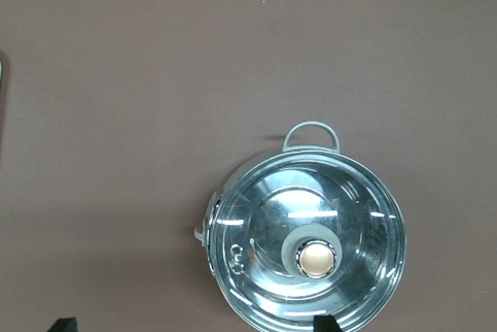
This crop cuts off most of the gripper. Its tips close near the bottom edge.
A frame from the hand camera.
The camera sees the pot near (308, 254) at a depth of 44.2 cm.
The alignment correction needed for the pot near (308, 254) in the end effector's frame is 10.8 cm right and 5.7 cm down.
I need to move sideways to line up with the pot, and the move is 10.8 cm right.
